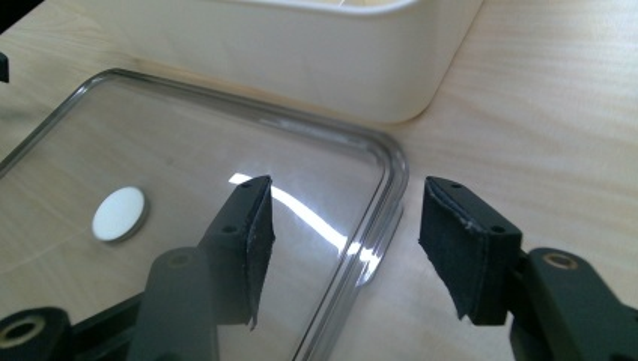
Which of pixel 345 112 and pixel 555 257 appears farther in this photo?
pixel 345 112

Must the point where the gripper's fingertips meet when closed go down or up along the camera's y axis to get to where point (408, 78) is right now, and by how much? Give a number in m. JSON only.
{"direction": "up", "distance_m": 0.054}

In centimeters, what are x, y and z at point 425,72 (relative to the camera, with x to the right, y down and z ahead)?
(5.1, -5.1, 15.5)

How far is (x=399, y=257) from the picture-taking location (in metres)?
0.149

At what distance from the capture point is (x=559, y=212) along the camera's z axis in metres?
0.142

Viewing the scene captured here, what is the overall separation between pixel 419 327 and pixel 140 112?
0.242 metres

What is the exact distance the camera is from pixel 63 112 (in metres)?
0.282

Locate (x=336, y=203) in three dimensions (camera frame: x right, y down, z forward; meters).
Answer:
(0.009, 0.012, 0.170)

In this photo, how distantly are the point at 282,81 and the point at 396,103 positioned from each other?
2.81 inches

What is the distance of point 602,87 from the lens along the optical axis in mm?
166

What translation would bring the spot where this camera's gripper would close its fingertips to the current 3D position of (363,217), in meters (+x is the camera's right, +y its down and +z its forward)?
(0.013, 0.012, 0.050)

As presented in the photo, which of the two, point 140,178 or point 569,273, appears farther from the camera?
point 140,178

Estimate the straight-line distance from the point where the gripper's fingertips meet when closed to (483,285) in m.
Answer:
0.051

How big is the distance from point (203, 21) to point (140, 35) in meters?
0.094

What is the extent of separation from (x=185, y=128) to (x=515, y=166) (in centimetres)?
20.3

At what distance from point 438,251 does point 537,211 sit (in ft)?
0.272

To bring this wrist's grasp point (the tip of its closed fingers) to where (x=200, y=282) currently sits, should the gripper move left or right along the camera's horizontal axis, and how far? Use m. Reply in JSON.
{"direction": "left", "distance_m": 0.030}

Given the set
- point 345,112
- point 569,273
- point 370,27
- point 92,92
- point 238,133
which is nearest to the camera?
point 569,273

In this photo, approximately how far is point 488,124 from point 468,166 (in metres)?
0.029

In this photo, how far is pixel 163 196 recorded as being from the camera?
0.202 metres

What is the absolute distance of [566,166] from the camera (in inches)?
5.95

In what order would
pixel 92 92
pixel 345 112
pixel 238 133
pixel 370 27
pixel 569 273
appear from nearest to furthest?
pixel 569 273
pixel 370 27
pixel 345 112
pixel 238 133
pixel 92 92

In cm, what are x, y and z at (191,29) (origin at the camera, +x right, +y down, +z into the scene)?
(-7.6, -9.0, 19.5)

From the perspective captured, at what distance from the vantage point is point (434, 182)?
3.77 inches

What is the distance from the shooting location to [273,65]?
0.184m

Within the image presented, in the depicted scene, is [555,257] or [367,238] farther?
[367,238]

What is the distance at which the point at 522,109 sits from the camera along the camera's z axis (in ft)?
0.564
